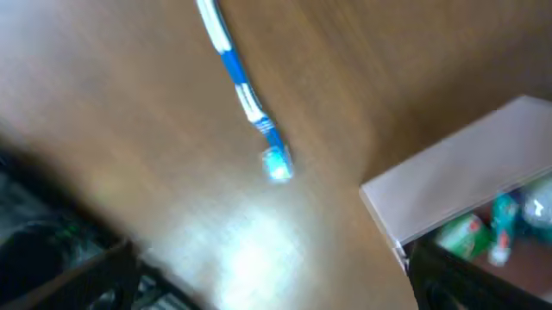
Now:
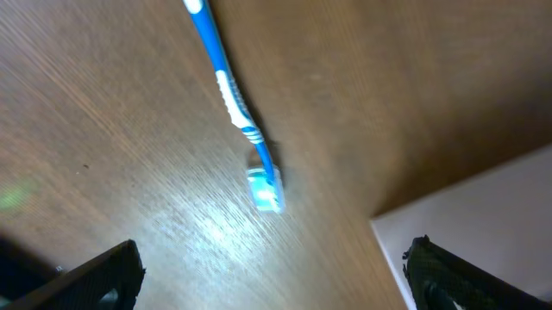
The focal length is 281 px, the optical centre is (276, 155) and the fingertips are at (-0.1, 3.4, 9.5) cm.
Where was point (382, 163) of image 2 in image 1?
[359, 138]
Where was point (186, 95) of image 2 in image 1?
[222, 101]
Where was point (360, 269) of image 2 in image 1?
[359, 228]
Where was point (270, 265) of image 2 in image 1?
[289, 227]
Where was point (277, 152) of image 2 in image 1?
[284, 135]
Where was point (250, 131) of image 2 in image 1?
[265, 120]
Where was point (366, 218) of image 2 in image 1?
[358, 183]
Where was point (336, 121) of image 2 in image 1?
[322, 111]
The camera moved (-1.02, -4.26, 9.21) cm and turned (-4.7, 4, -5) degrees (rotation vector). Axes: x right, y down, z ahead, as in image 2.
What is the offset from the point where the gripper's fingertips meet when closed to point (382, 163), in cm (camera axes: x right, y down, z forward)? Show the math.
In image 1: (359, 138)
Lens distortion: small
Without the rotation = (359, 138) rotated by (4.7, -4, 5) degrees = (341, 122)
Disparity in x = 341 - 382 = -41 px
Pixels from centre = 341 - 276 = 65 px
Depth = (focal length * move right - pixels from centre * move ahead) / disparity = (281 * (-1.02) - 65 * 9.21) / (-41) = (-286.62 - 598.65) / (-41) = -885.27 / (-41) = 21.6 cm
Right of the camera = (x - centre x) * depth / focal length = (382 - 276) * 21.6 / 281 = 8.1 cm
Down from the camera = (y - centre y) * depth / focal length = (163 - 155) * 21.6 / 281 = 0.6 cm
Offset = (right, down, depth) - fingertips = (8.1, 0.6, 21.6) - (-0.1, 3.4, 9.5) = (8.2, -2.8, 12.1) cm
Between the fingers? no
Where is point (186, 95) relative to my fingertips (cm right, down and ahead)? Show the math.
In image 1: (222, 101)
Lens distortion: small
Without the rotation = (222, 101) rotated by (4.7, -4, 5) degrees = (206, 70)
Disparity in y = 70 - 95 = -25 px
Pixels from centre = 70 - 155 = -85 px
Depth = (focal length * move down - pixels from centre * move ahead) / disparity = (281 * (-4.26) - (-85) * 9.21) / (-25) = (-1197.06 - (-782.85)) / (-25) = -414.21 / (-25) = 16.6 cm
Right of the camera = (x - centre x) * depth / focal length = (186 - 276) * 16.6 / 281 = -5.3 cm
Down from the camera = (y - centre y) * depth / focal length = (95 - 155) * 16.6 / 281 = -3.5 cm
Offset = (right, down, depth) - fingertips = (-5.3, -3.5, 16.6) - (-0.1, 3.4, 9.5) = (-5.2, -6.9, 7.1) cm
Between the fingers? no
